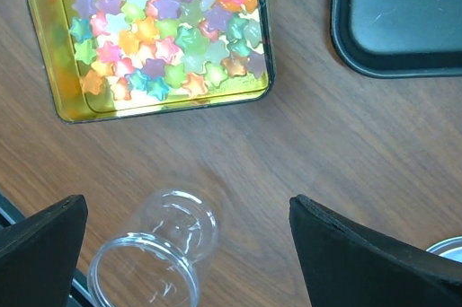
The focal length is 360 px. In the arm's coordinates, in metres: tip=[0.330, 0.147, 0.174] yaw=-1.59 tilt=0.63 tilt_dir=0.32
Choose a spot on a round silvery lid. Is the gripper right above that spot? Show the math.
Round silvery lid: at (455, 249)
Where the gripper would land: (234, 127)
Offset right in the image ≈ 0.180 m
Offset up in the image ≈ -0.088 m
Image right, in the arm's axes = (cos(yaw), sin(yaw)) = (cos(-1.59), sin(-1.59)) = (-0.019, -1.000)
Image up, in the arm's axes = (-sin(yaw), cos(yaw)) = (1.000, -0.019)
Move = offset right × image right + offset up × image up = 0.180 × (-0.019, -1.000) + (-0.088) × (1.000, -0.019) = (-0.091, -0.178) m
Target = tip + move = (0.330, 0.147) + (-0.091, -0.178) = (0.239, -0.031) m
Length of the move = √((-0.091)² + (-0.178)²) = 0.200 m
Lined up (within 0.02 m)? 0.200 ≥ 0.02, so no
